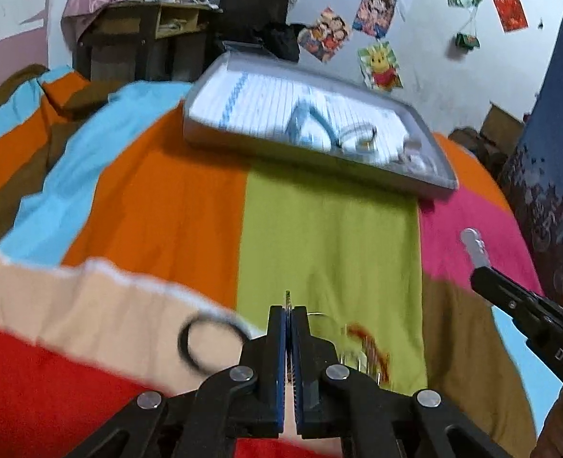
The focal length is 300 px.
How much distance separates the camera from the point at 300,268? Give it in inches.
Its depth is about 11.2 inches.
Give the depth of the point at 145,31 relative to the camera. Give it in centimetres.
It's about 80.5 centimetres away.
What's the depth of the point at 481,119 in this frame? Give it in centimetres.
Estimated at 201.2 centimetres.
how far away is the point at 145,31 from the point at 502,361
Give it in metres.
The distance is about 1.281 metres.
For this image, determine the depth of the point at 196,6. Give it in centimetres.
It's 106.7 centimetres away.
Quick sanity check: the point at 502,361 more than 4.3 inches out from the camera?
yes
